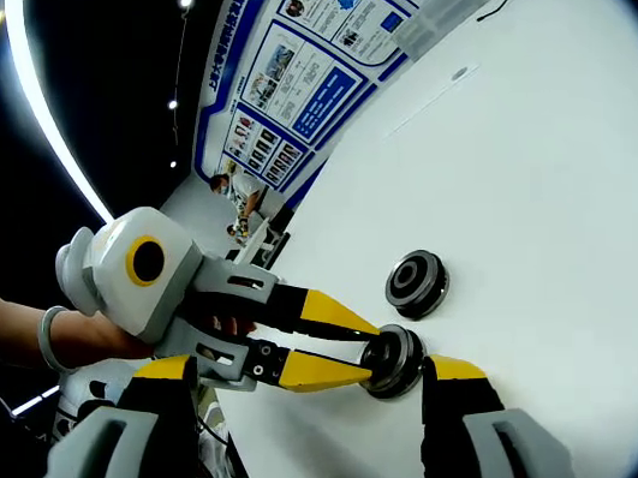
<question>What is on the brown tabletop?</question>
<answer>The tabletop is white, not brown, and there are two round dark metal parts on it.</answer>
<question>Give me the range from the camera to the spot at 127,242. Round it.</question>
<answer>Close to 11 cm.</answer>
<question>Camera distance of the spot at 275,381? Round it.</question>
<answer>That's 12 cm.</answer>
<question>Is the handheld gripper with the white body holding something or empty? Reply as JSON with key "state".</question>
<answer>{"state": "holding something"}</answer>
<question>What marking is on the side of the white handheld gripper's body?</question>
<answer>A black circle with a yellow ring</answer>
